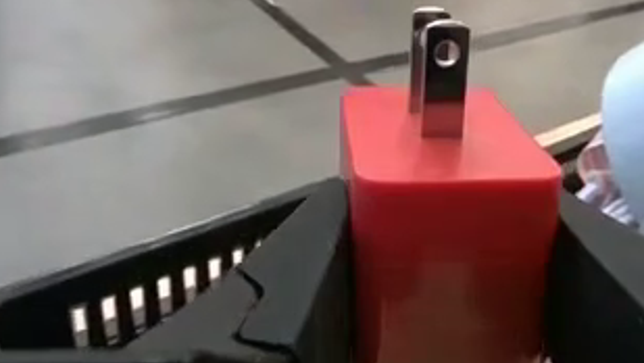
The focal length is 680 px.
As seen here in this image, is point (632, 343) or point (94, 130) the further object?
point (94, 130)

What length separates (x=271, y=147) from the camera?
1785 mm

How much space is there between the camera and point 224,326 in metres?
0.066

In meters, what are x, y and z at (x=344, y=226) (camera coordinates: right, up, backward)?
(0.003, -0.006, -0.092)

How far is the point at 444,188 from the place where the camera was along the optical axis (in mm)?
90

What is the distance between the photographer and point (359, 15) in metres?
2.502

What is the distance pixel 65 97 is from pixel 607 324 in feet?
6.350

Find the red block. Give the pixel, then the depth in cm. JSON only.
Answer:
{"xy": [451, 240], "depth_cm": 9.3}

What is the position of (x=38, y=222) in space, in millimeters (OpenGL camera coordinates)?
(-590, -80, -1485)

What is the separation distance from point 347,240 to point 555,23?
2.865 m

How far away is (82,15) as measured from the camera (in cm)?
222.1

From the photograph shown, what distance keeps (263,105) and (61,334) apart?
5.821ft

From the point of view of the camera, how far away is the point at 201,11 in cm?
235.9

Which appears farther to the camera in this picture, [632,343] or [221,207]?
[221,207]

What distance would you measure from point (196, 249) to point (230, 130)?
1650 mm

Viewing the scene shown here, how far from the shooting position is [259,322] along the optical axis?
0.220 ft

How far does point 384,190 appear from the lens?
8.9cm

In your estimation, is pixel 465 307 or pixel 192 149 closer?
pixel 465 307
